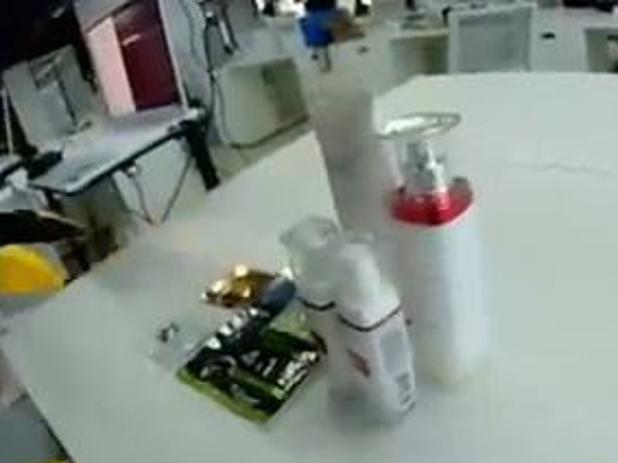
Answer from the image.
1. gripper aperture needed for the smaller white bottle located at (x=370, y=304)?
3 centimetres
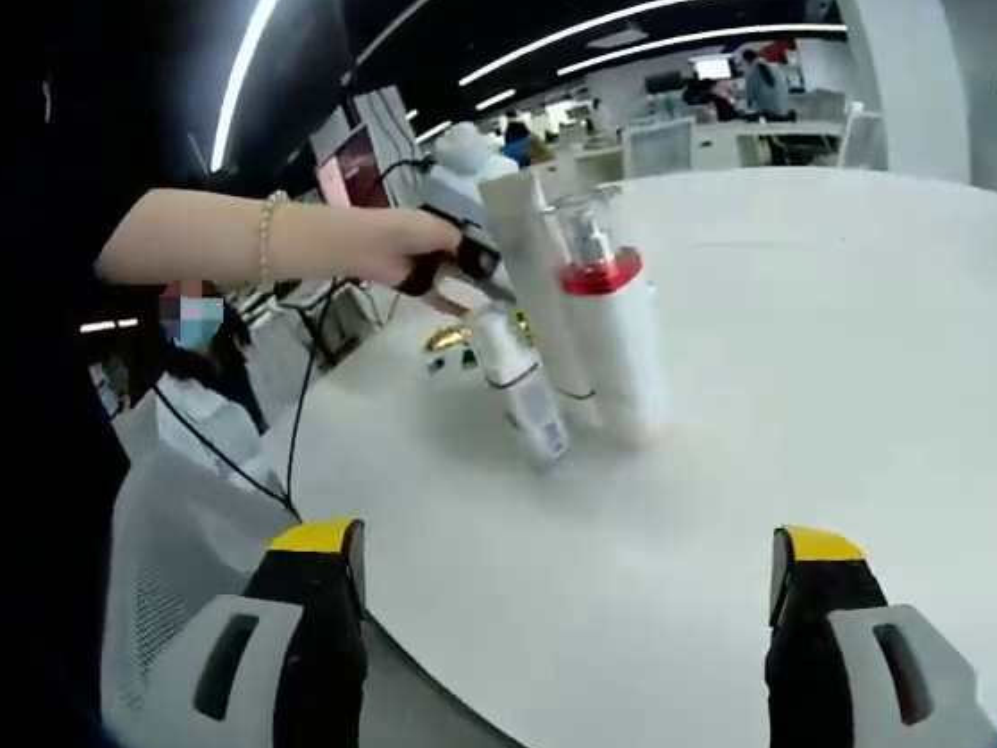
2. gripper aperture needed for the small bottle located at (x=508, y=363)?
3 centimetres
